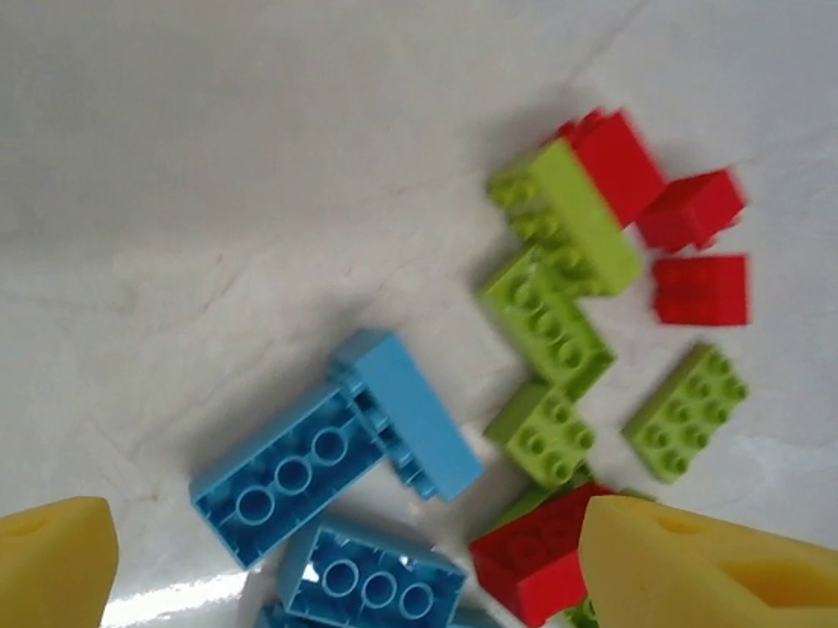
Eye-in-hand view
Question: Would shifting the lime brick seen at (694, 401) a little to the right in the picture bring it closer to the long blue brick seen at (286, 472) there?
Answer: no

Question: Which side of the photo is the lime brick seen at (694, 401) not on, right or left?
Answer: left

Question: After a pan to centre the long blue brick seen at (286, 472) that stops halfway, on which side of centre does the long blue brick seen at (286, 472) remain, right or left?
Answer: left

